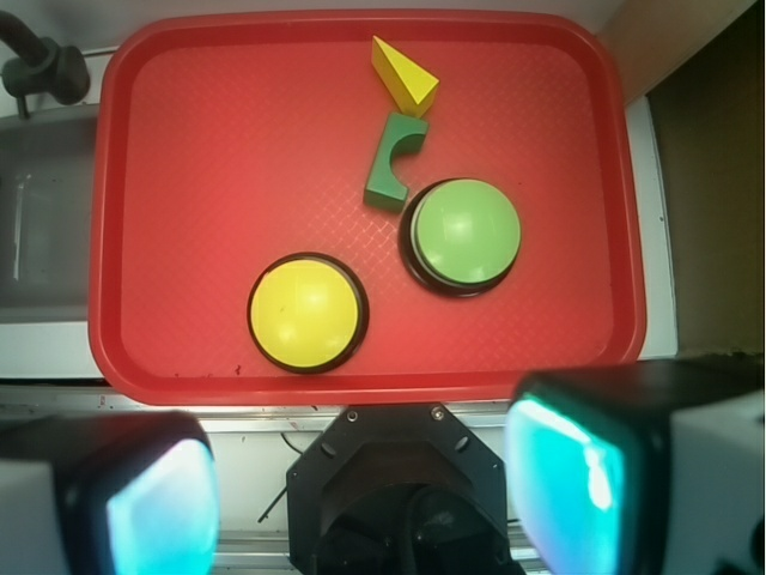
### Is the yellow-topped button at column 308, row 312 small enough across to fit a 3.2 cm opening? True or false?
false

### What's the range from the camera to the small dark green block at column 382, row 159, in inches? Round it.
11 in

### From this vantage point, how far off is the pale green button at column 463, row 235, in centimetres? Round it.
27 cm

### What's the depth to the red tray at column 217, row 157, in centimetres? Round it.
30 cm

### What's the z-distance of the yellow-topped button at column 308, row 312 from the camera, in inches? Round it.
10 in

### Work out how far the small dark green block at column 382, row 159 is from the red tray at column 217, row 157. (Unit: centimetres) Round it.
13 cm

